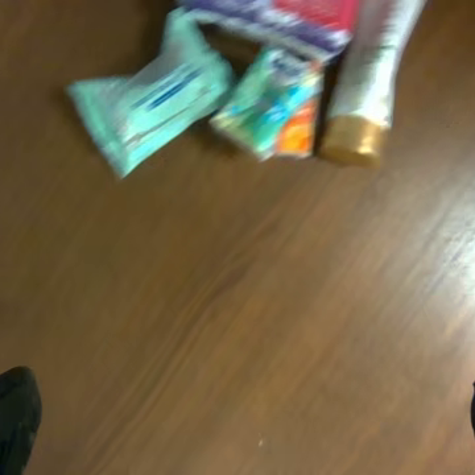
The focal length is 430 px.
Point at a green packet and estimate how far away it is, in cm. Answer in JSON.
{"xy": [137, 110], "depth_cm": 33.2}
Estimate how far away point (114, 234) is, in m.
0.379
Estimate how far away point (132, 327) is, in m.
0.382
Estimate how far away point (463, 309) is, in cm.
39.0
